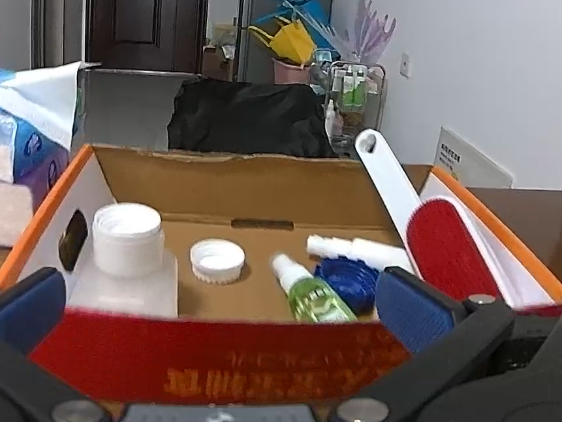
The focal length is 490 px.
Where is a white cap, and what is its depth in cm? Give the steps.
Position in the image: (217, 260)
Edge pixels: (190, 261), (246, 261)
Apparent size = 246 - 190 = 56 px
Physical size ≈ 4.2 cm
Depth = focal length · physical size / apparent size = 490 · 4.2 / 56 = 36.8 cm
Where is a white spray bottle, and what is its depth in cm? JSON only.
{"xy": [356, 247], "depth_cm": 36.7}
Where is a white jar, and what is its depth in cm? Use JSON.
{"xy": [127, 245], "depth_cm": 27.6}
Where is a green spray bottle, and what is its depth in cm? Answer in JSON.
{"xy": [313, 294], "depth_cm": 29.9}
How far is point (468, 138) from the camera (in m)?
1.28
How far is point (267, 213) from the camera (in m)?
0.44
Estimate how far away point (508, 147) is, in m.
1.08
